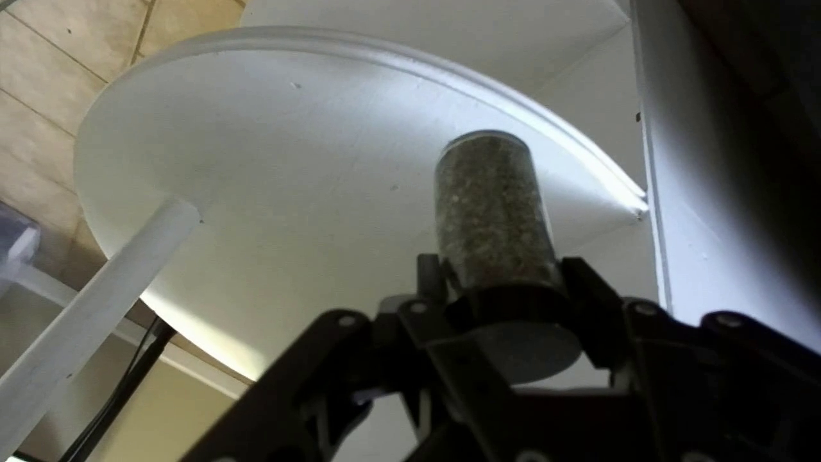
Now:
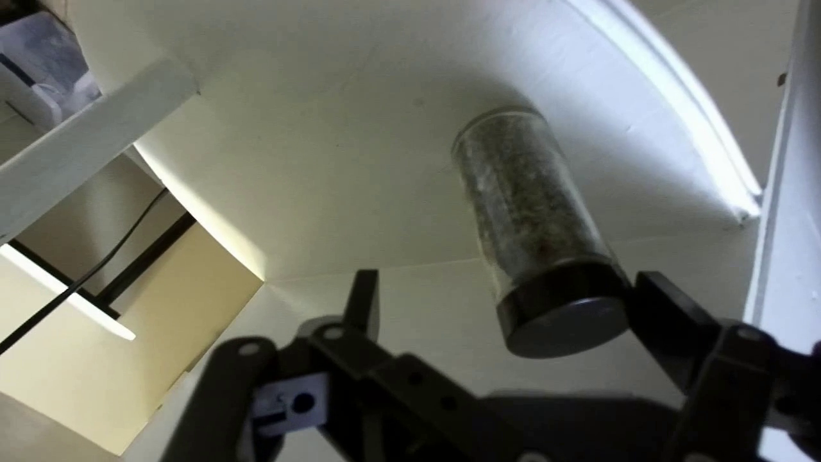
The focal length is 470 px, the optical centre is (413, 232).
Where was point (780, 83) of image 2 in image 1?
[637, 119]
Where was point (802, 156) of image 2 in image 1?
[667, 165]
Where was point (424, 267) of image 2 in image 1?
hidden
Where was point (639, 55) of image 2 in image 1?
[539, 125]
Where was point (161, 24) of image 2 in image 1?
[167, 174]
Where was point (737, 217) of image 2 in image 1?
[635, 213]
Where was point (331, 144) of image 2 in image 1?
[324, 236]
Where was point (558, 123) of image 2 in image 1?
hidden
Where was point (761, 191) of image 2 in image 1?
[644, 193]
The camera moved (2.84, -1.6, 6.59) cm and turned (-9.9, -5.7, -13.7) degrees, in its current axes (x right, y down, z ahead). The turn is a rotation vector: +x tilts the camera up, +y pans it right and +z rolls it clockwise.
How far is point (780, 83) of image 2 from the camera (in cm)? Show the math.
Same point in image 1: (637, 119)
Lens distortion: small
Corrected for the turn = (637, 119) rotated by (9.9, 5.7, 13.7) degrees = (744, 90)
Shift in x = 744 - 780 = -36 px
Pixels from centre = 744 - 413 = 331 px
Depth = (focal length * move right - pixels from centre * move ahead) / shift = (470 * 2.84 - 331 * 6.59) / (-36) = (1334.8 - 2181.29) / (-36) = -846.49 / (-36) = 23.5 cm
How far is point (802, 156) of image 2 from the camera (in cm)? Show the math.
Same point in image 1: (667, 165)
Lens distortion: small
Corrected for the turn = (667, 165) rotated by (9.9, 5.7, 13.7) degrees = (760, 148)
Shift in x = 760 - 802 = -42 px
Pixels from centre = 760 - 413 = 347 px
Depth = (focal length * move right - pixels from centre * move ahead) / shift = (470 * 2.84 - 347 * 6.59) / (-42) = (1334.8 - 2286.73) / (-42) = -951.93 / (-42) = 22.7 cm
